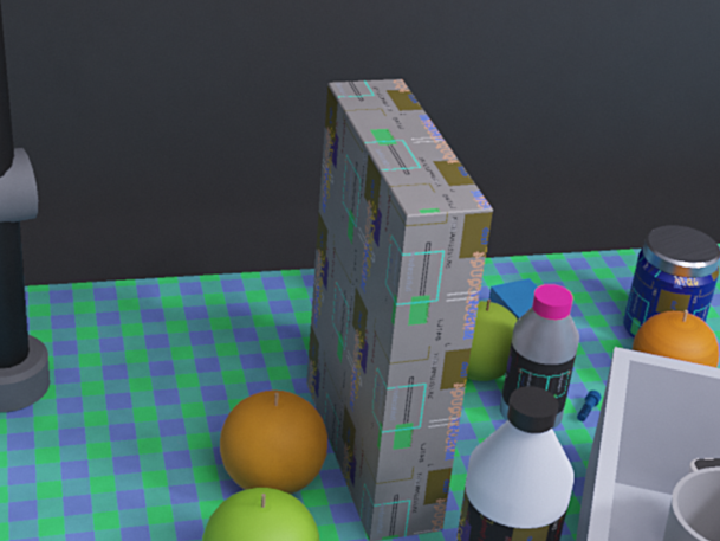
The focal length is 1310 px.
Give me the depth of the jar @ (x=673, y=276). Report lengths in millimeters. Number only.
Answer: 1123
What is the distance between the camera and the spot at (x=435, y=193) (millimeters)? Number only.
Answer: 817
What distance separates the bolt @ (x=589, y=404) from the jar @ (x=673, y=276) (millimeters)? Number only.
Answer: 140
